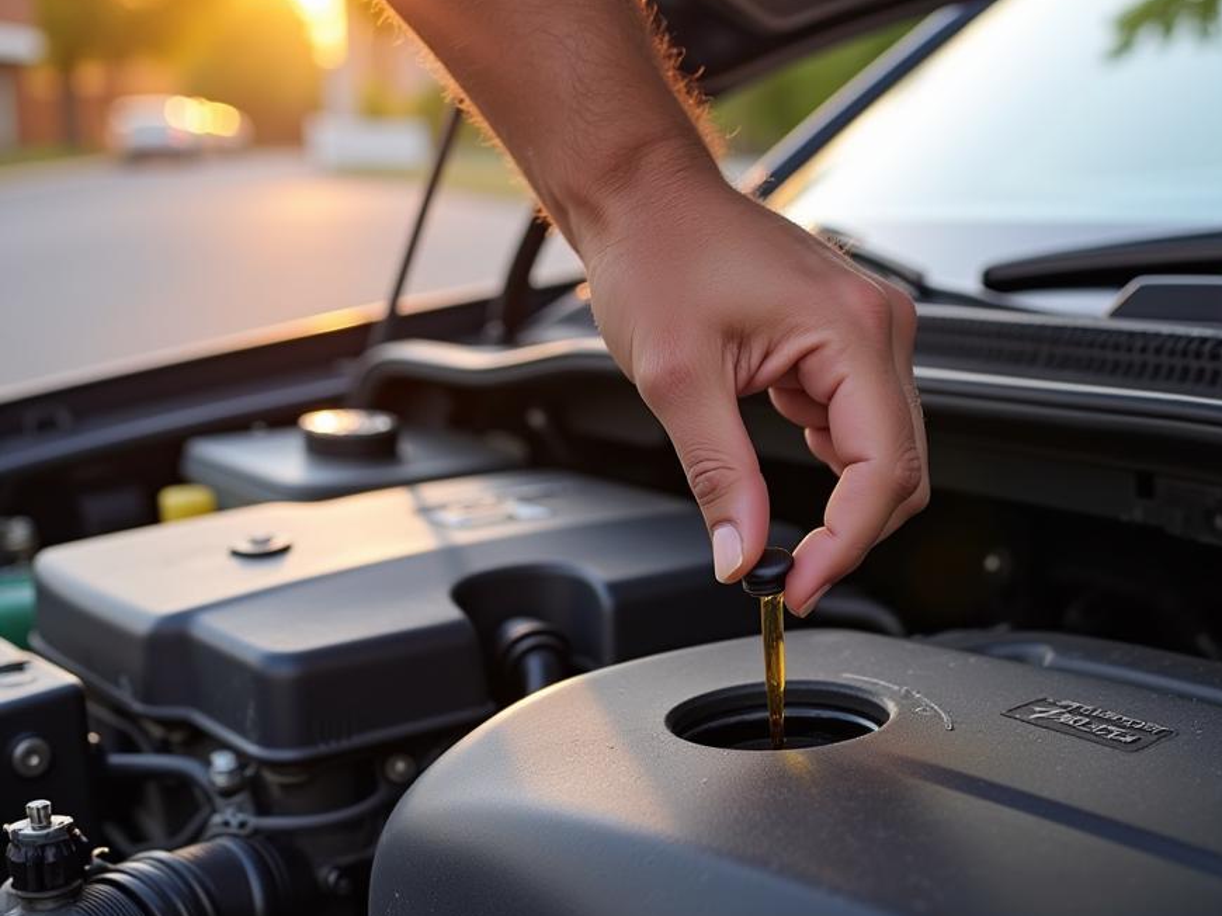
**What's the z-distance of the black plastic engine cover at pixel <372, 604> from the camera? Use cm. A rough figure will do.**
About 102 cm.

